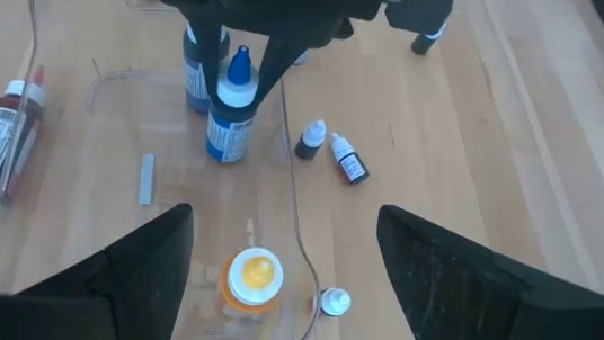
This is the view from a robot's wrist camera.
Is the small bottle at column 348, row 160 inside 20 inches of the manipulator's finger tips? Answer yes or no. yes
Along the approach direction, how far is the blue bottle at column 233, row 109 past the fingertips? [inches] 5.6 inches
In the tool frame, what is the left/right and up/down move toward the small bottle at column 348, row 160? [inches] 2.8 inches to the right, 2.0 inches down
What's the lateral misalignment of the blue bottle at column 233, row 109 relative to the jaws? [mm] 23 millimeters to the left
